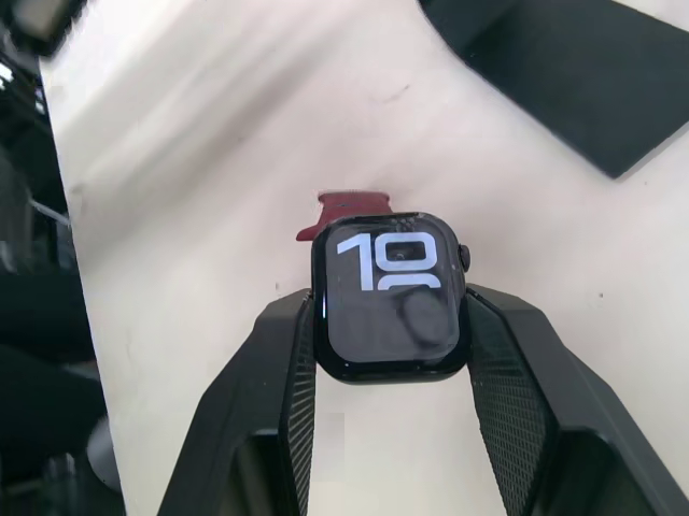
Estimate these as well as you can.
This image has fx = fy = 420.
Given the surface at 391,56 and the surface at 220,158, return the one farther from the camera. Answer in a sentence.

In this photo, of the surface at 391,56 and the surface at 220,158, the more distant one is the surface at 220,158.

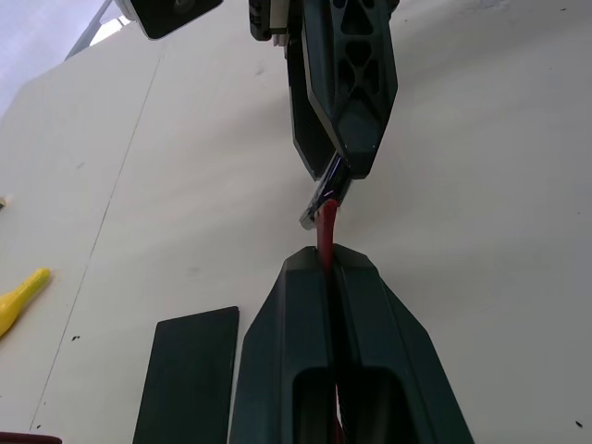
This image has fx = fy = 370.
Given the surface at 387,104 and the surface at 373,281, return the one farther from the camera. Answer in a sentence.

In this photo, of the surface at 387,104 and the surface at 373,281, the more distant one is the surface at 387,104.

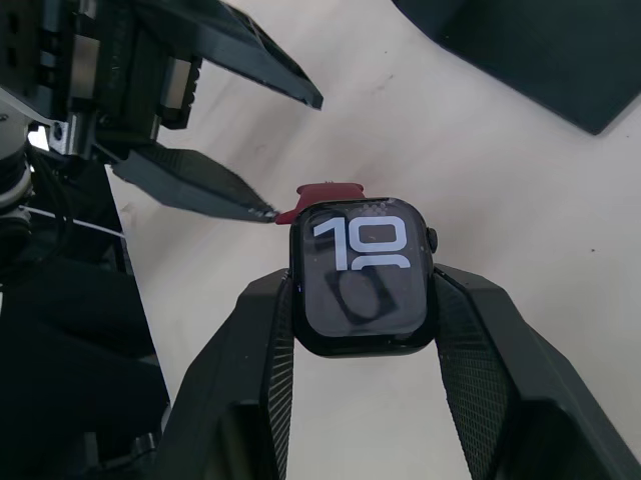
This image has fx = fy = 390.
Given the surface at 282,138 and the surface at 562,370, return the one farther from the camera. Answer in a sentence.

In this photo, of the surface at 282,138 and the surface at 562,370, the more distant one is the surface at 282,138.

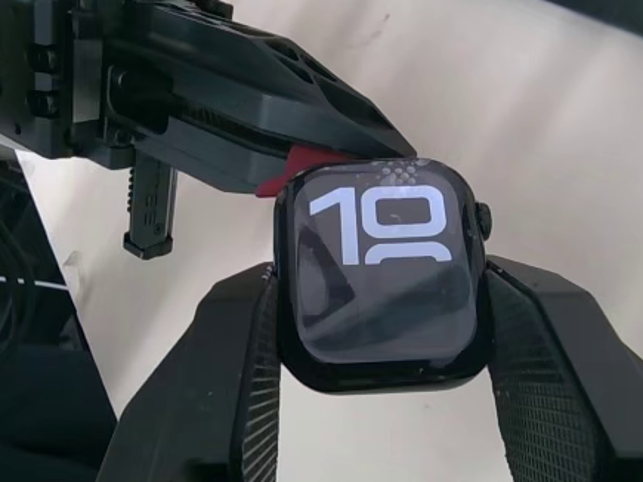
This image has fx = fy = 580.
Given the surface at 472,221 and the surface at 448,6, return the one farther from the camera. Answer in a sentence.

In this photo, of the surface at 472,221 and the surface at 448,6, the more distant one is the surface at 448,6.

